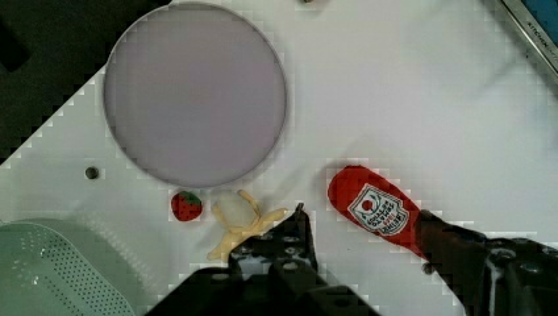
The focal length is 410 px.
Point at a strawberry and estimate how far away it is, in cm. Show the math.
Pixel: (186, 204)
Endpoints: (170, 206), (203, 206)
Span in the image = 203 - 170 = 33 px
True span ≈ 4.4 cm
Distance from the camera = focal length × true span / span in the image = 410 × 4.4 / 33 = 54.7 cm
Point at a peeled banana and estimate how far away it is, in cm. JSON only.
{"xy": [242, 220], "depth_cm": 54.9}
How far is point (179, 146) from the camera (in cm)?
52.3
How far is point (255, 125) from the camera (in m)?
0.53
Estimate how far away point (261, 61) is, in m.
0.53
